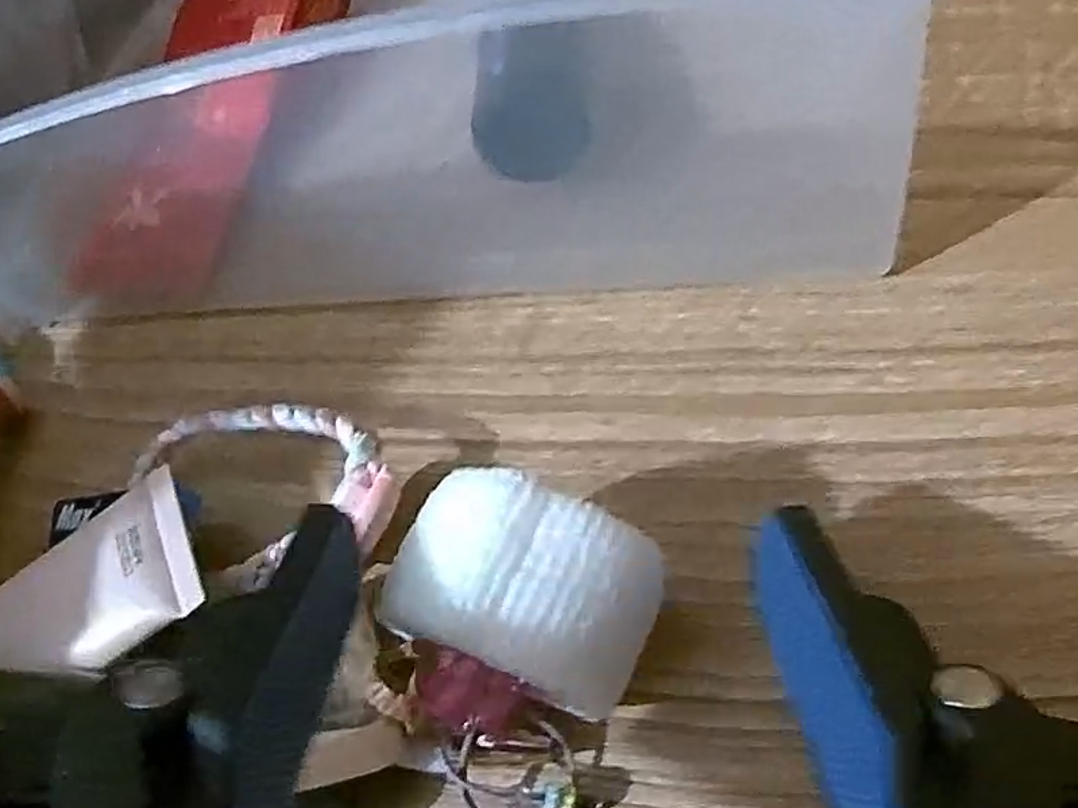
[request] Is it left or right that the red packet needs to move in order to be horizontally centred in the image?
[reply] right
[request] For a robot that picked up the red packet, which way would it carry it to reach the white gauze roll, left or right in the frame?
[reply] right
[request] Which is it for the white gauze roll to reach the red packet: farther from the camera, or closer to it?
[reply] farther
